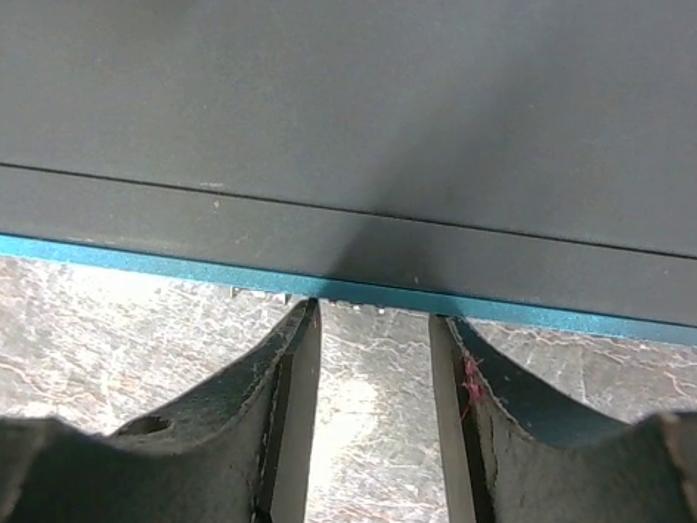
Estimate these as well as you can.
Is it more than 2 inches from the camera to the spot at pixel (284, 163)? (Y/N)
Y
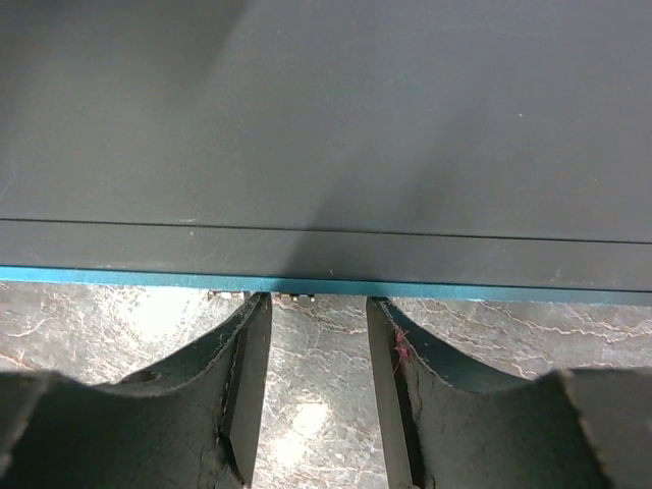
Is it more than 2 inches from the camera to the spot at pixel (228, 446)? (Y/N)
Y
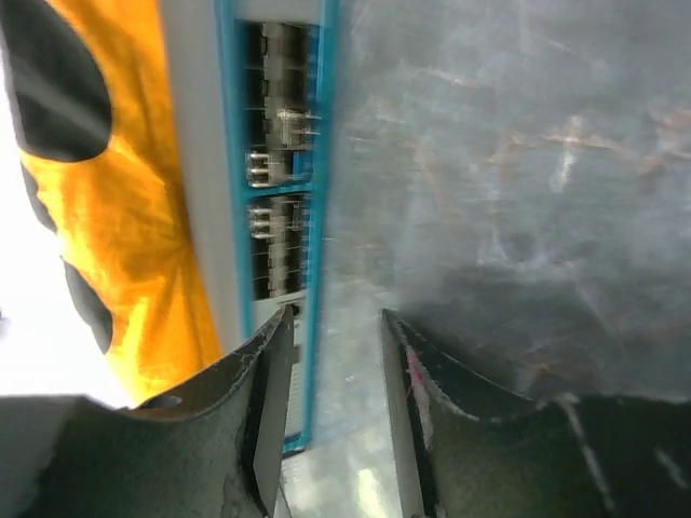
Is it more than 20 inches from the camera to the spot at pixel (344, 469)? (Y/N)
N
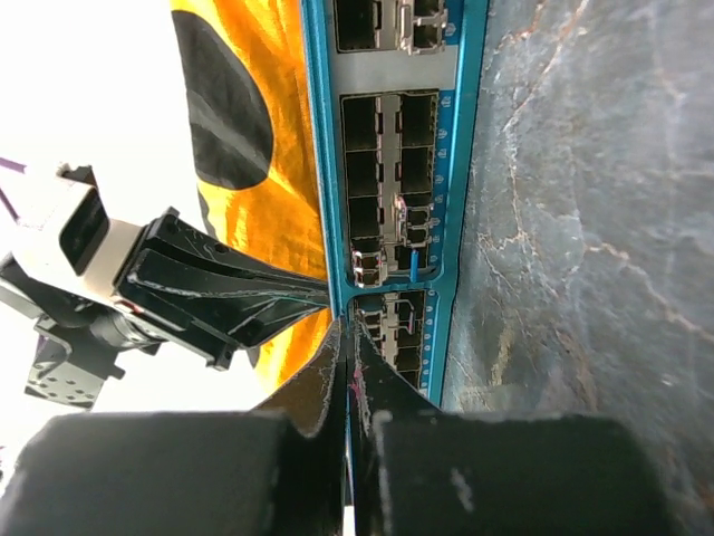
Is it more than 6 inches from the camera to the spot at pixel (395, 169)? (Y/N)
N
